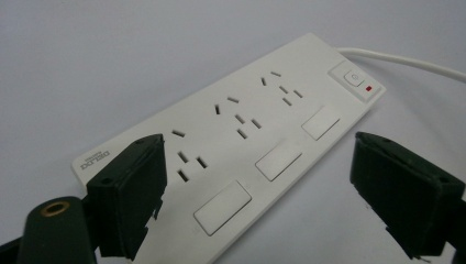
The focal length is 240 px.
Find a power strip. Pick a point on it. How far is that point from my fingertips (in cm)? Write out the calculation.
Where the fingertips would meet: pixel (253, 147), depth ≈ 11.4 cm
Power strip: pixel (253, 129), depth ≈ 15.1 cm
Forward = object depth - fingertip depth = 15.1 - 11.4 = 3.7 cm
Right of the fingertips ≈ 0.3 cm
Down from the fingertips ≈ -0.9 cm
Distance = √(forward² + right² + down²) = √(3.7² + 0.3² + (-0.9)²) = 3.8 cm
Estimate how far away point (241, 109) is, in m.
0.16
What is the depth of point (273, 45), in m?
0.24
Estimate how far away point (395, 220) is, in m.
0.07
